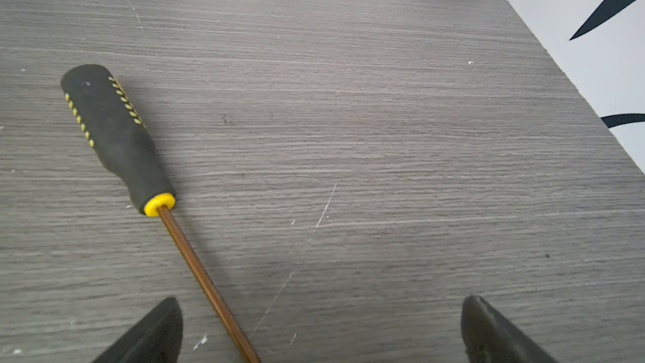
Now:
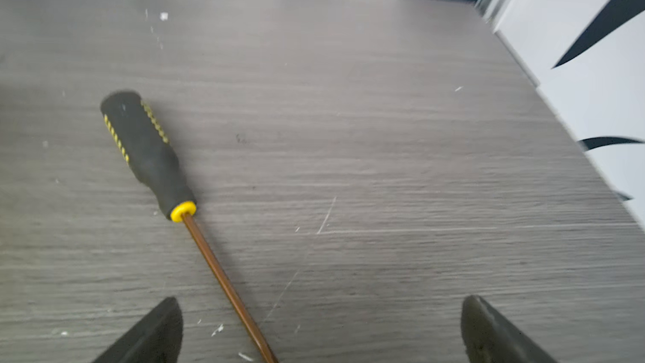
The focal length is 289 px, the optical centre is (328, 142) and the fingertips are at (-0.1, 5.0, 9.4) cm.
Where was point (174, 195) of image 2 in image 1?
[148, 185]
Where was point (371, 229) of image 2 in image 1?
[376, 220]
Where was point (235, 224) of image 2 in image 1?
[221, 217]
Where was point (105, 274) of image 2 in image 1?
[68, 280]
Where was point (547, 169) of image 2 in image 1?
[569, 150]
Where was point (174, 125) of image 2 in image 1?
[150, 106]
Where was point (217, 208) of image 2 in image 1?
[200, 200]
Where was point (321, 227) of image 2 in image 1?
[320, 220]
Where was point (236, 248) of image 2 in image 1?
[222, 246]
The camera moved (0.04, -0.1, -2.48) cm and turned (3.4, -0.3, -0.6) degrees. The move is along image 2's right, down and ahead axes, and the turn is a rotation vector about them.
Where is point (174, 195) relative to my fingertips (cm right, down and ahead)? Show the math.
Same point in image 1: (148, 185)
Lens distortion: small
Without the rotation = (148, 185) rotated by (-3.4, 0.3, 0.6) degrees = (148, 201)
Disparity in x = 148 − 174 = -26 px
Pixels from centre = 148 − 328 = -180 px
Depth = (focal length × move right − pixels from centre × move ahead) / disparity = (289 × 0.04 − (-180) × (-2.48)) / (-26) = (11.56 − 446.4) / (-26) = -434.84 / (-26) = 16.7 cm
Right of the camera ≈ -8.9 cm
Down from the camera ≈ 2.9 cm
From the fingertips = (right, down, depth) − fingertips = (-8.9, 2.9, 16.7) − (-0.1, 5.0, 9.4) = (-8.8, -2.1, 7.3) cm
Would closing now pinch that exact spot? no
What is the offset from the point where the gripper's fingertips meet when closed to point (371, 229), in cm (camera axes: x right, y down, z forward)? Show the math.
Same point in image 1: (376, 220)
Lens distortion: small, but non-square pixels can throw off triangulation
Depth ≈ 18.5 cm
Right of the camera ≈ 2.7 cm
Down from the camera ≈ 5.2 cm
From the fingertips = (right, down, depth) − fingertips = (2.7, 5.2, 18.5) − (-0.1, 5.0, 9.4) = (2.8, 0.2, 9.1) cm
Would closing now pinch that exact spot? no
